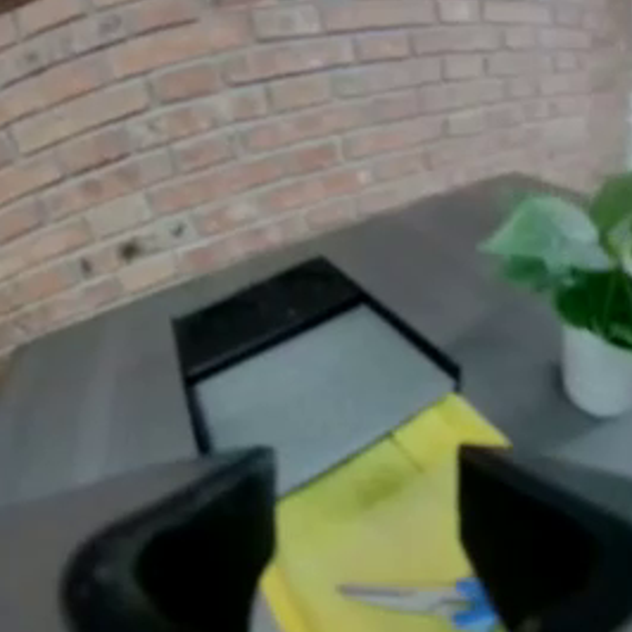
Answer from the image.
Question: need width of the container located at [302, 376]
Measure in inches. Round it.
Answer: It's about 8 inches across.

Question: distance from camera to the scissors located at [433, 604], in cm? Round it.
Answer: Somewhere near 17 centimetres.

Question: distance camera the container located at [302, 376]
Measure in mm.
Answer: It's 305 millimetres away.

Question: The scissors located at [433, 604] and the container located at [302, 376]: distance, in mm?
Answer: Somewhere around 199 millimetres.

